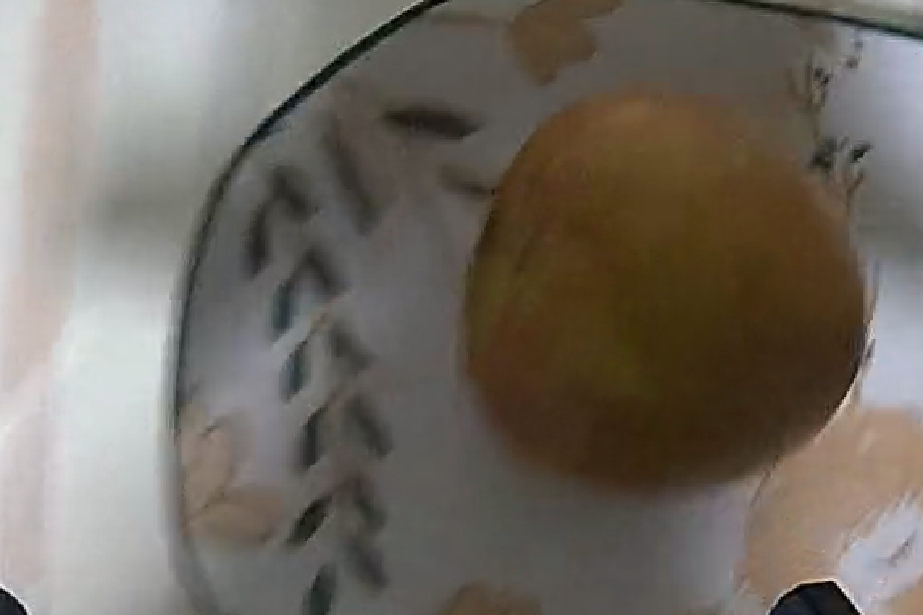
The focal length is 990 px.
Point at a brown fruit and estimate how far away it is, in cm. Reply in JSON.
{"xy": [668, 304], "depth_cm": 13.2}
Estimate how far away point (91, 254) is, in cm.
20.3
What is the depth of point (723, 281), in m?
0.132
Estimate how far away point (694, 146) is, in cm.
13.6
